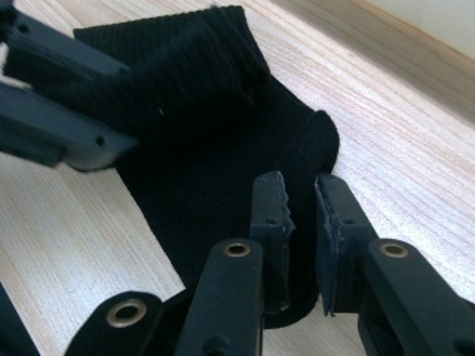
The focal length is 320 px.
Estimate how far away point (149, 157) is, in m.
0.131
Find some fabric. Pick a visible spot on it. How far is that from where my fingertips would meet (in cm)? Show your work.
Where the fingertips would meet: at (295, 196), depth ~ 11.2 cm
Fabric: at (224, 129), depth ~ 13.2 cm
Forward = object depth - fingertip depth = 13.2 - 11.2 = 2.0 cm
Right of the fingertips ~ -2.7 cm
Down from the fingertips ~ -2.6 cm
Distance = sqrt(forward**2 + right**2 + down**2) = sqrt(2.0**2 + (-2.7)**2 + (-2.6)**2) = 4.2 cm
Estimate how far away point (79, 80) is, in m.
0.102
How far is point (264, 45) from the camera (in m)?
0.161
